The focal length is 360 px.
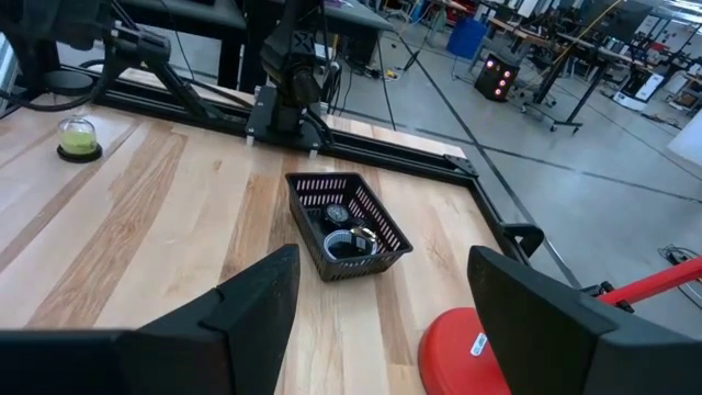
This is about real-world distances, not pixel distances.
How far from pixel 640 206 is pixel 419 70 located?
2.929m

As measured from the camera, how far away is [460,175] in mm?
688

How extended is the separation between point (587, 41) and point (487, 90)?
1.185 metres

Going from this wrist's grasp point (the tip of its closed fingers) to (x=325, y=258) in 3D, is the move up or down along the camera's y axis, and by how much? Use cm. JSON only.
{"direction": "down", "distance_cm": 4.5}

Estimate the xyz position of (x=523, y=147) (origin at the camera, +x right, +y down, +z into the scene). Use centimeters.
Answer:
(173.2, -51.6, 357.9)

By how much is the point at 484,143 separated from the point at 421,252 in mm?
3119

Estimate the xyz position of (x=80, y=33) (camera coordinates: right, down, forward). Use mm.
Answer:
(-254, -156, 334)

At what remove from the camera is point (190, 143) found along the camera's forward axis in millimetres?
543

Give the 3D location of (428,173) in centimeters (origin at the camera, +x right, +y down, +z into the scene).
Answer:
(14.6, -4.7, 67.5)

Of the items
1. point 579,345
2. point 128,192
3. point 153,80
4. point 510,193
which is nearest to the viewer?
point 579,345

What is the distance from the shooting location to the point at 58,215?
0.372 meters

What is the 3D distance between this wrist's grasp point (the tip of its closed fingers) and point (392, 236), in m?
0.335

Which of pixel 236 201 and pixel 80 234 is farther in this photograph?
pixel 236 201

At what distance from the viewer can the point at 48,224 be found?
0.360m

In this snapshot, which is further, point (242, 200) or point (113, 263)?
point (242, 200)

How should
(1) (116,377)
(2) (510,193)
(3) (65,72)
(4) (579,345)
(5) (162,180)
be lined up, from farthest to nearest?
(2) (510,193) > (3) (65,72) > (5) (162,180) > (4) (579,345) > (1) (116,377)

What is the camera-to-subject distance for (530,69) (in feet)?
17.384

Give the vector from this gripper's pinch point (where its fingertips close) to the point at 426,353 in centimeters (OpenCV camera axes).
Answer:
(6.4, 13.5, 24.6)

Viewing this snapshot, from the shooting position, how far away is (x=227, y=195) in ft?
1.561

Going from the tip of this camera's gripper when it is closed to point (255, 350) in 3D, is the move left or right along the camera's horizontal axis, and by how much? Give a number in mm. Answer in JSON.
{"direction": "left", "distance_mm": 30}

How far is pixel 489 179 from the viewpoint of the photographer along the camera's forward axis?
9.279 ft

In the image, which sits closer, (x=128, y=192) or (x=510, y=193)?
(x=128, y=192)

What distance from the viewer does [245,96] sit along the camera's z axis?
71.9 cm

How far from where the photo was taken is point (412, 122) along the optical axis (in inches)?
129.99

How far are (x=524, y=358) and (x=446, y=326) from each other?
1.052 feet

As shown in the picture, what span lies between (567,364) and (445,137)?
3.332 meters

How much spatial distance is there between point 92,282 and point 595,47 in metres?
5.239
